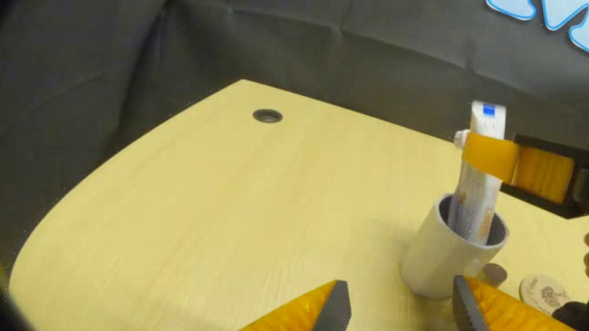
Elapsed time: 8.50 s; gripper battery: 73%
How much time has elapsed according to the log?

8.50 s

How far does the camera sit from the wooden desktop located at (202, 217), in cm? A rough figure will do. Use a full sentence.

Along the camera's viewing axis, the wooden desktop located at (202, 217) is 35cm out.

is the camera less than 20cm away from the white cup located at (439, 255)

no

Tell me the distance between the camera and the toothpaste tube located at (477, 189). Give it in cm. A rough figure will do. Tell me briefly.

The depth of the toothpaste tube located at (477, 189) is 20cm.

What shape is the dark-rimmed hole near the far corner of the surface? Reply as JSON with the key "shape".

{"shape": "round"}

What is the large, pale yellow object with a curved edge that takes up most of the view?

A wooden table

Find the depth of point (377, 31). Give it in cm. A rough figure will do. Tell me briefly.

Point (377, 31) appears at a camera distance of 60cm.

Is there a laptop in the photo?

No, there is no laptop in the photo.

